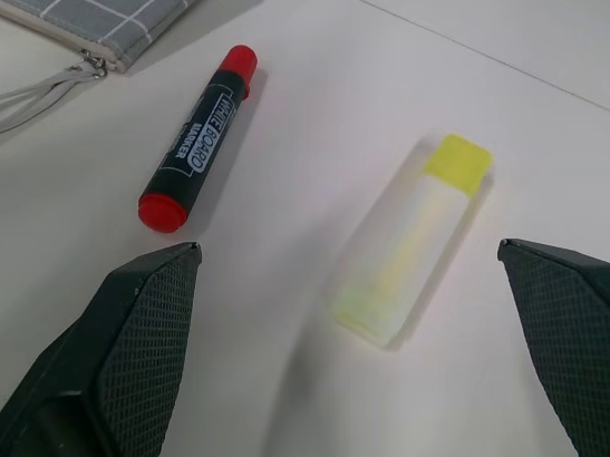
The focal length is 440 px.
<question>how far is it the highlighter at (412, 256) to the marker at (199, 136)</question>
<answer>They're about 3.8 inches apart.</answer>
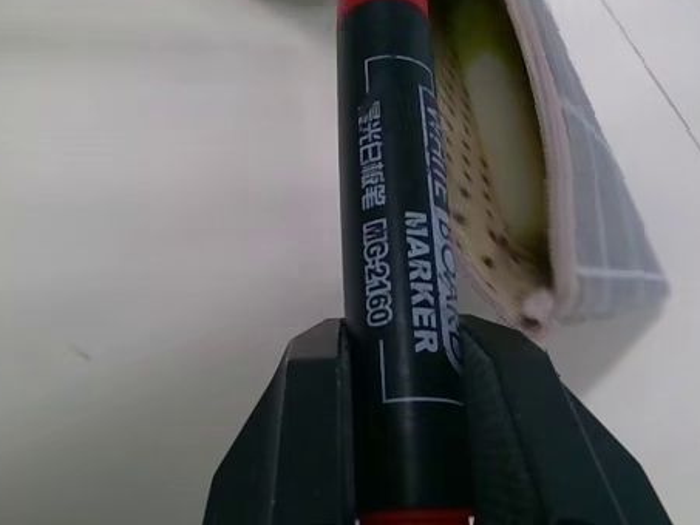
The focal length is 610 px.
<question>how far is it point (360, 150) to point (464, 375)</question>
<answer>They're about 1.6 inches apart.</answer>
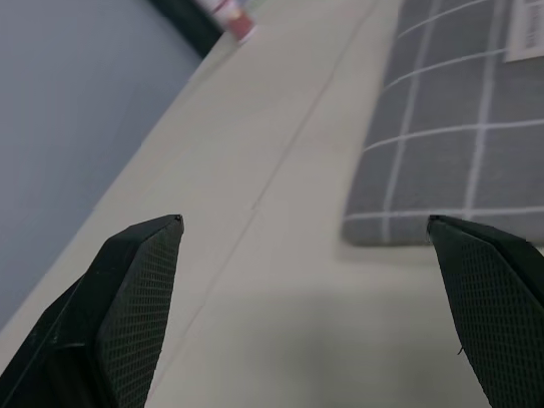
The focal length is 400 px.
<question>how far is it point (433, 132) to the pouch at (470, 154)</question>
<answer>They're about 1.0 inches apart.</answer>
